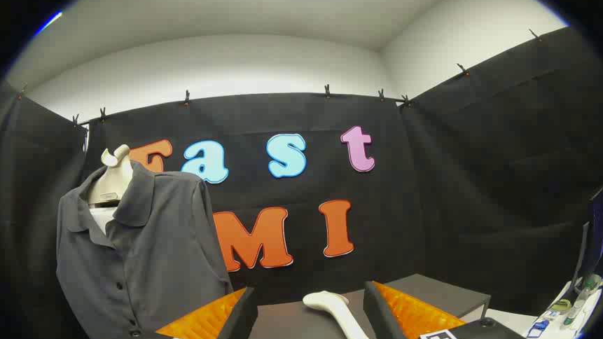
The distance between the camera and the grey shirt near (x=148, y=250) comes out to thirty-four centimetres.
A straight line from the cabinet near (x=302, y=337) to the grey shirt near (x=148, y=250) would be thirty-eight centimetres long.
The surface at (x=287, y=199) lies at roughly one hundred thirteen centimetres from the camera.
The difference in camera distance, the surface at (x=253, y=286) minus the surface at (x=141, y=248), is fifty-nine centimetres.
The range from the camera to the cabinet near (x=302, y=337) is thirty-five centimetres.
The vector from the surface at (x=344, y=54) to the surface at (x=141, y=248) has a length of two hundred eighty-one centimetres.
